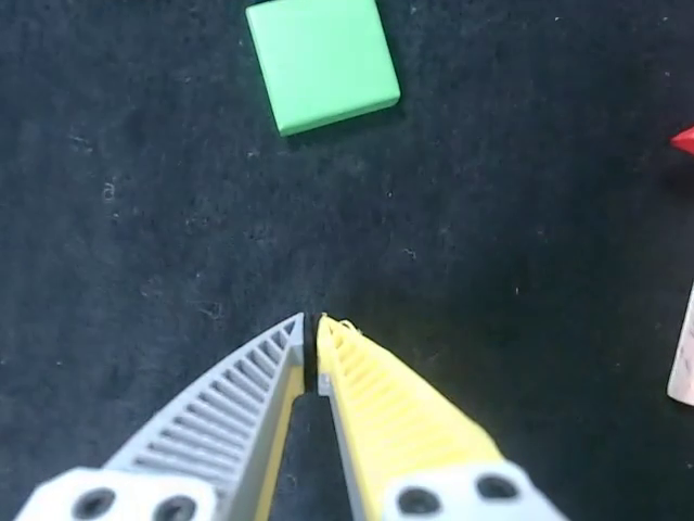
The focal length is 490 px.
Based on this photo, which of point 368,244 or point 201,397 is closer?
point 201,397

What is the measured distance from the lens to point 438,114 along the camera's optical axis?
0.520 feet

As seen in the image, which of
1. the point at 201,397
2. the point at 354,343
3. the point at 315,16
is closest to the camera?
the point at 201,397

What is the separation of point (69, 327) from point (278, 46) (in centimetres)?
11.2

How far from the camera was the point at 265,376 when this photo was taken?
0.351 feet

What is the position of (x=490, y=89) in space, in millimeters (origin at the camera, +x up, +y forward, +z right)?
(54, 158, 46)

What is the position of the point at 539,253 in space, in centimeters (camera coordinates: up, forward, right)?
(0.2, 15.6, 6.1)

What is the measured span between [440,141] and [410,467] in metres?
0.107

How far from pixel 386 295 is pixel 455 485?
0.282 feet

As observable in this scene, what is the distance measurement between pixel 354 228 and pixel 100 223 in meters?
0.083

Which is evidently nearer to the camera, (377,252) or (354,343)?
(354,343)

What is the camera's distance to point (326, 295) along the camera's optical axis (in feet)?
0.518

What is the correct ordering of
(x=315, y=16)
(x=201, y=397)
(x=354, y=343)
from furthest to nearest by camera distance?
(x=315, y=16) > (x=354, y=343) > (x=201, y=397)

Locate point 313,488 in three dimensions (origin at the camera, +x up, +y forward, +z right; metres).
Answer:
(-0.073, 0.156, -0.010)

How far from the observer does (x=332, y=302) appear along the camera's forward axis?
15.8 cm

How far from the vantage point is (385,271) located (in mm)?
158

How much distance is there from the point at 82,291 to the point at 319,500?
4.02 inches

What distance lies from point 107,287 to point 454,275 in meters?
0.113

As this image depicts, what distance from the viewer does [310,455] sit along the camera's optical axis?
0.156m

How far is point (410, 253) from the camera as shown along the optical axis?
0.157 m

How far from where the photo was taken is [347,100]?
0.488ft

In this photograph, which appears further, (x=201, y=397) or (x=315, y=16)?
(x=315, y=16)

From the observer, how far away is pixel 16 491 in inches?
6.27
